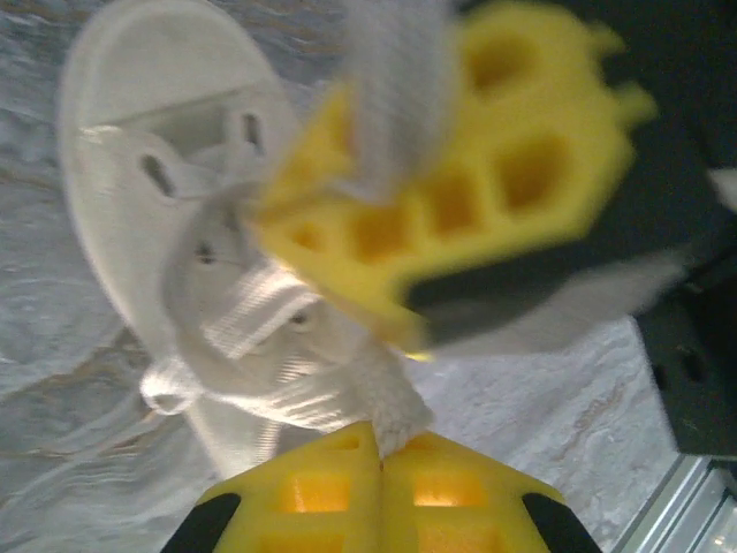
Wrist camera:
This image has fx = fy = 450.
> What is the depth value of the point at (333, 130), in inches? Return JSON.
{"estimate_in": 3.1}
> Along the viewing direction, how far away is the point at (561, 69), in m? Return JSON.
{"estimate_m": 0.061}
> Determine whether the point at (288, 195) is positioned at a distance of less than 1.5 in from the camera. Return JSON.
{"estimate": false}
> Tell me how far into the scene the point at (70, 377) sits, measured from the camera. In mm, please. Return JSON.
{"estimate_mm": 189}
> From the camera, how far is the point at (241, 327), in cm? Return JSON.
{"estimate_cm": 13.2}
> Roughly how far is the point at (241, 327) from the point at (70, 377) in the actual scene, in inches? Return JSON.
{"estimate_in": 4.3}
